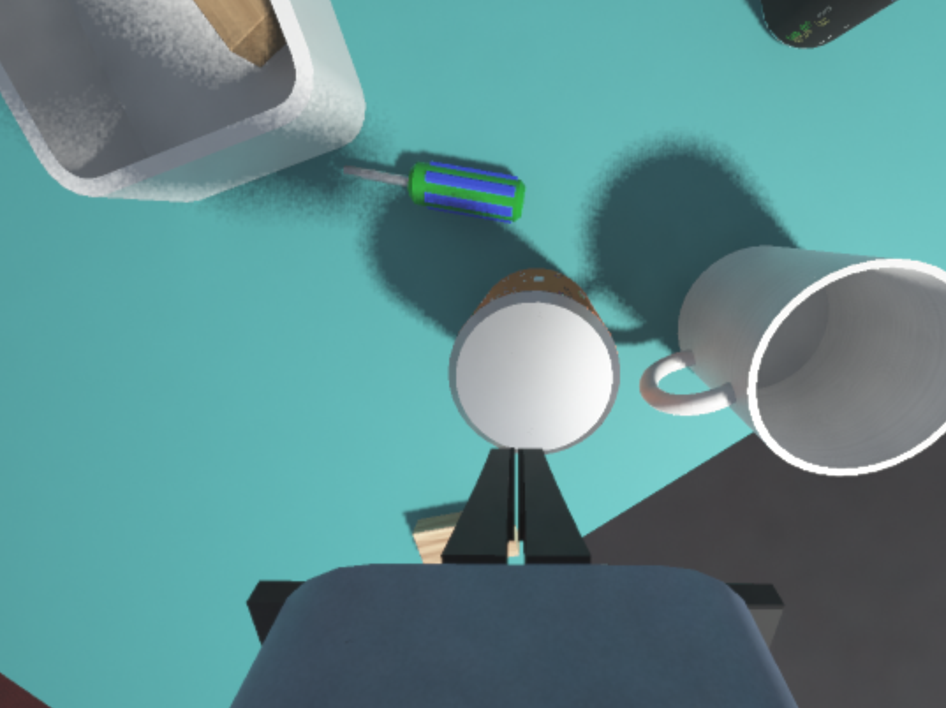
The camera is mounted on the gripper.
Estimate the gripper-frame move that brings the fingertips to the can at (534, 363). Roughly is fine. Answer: Right 1 centimeter, then up 1 centimeter, then forward 6 centimeters
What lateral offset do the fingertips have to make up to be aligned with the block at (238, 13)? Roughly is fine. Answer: Left 13 centimeters
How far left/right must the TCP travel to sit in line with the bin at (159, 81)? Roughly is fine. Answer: Left 20 centimeters
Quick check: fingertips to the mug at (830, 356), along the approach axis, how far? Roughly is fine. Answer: 14 centimeters
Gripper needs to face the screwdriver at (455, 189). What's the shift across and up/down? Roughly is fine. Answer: Left 3 centimeters, then up 7 centimeters
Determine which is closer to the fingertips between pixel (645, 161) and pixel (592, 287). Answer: Pixel (592, 287)
